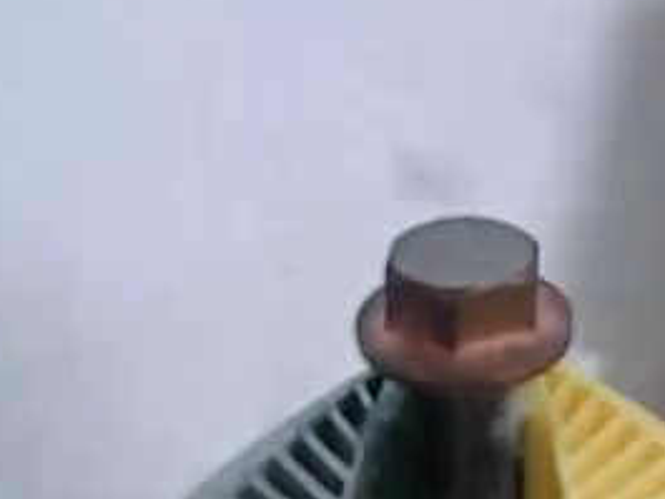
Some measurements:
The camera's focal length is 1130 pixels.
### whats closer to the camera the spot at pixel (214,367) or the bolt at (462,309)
The bolt at (462,309).

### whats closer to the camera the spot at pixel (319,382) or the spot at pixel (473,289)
The spot at pixel (473,289).

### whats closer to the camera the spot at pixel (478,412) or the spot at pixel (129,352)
The spot at pixel (478,412).

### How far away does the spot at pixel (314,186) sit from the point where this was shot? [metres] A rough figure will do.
0.27 m.

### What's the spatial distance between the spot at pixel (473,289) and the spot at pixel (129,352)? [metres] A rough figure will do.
0.15 m.

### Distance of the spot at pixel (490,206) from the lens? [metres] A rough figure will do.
0.27 m.

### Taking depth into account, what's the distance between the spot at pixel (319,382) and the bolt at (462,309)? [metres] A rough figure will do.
0.14 m.

